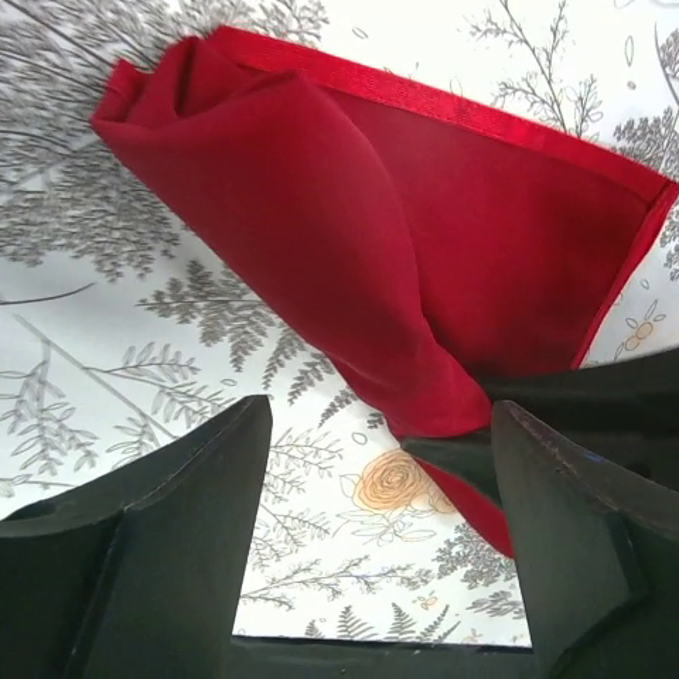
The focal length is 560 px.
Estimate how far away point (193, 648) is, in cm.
9.4
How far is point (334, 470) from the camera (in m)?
0.233
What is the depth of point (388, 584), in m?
0.297
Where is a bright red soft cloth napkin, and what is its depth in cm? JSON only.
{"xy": [440, 239], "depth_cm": 18.9}
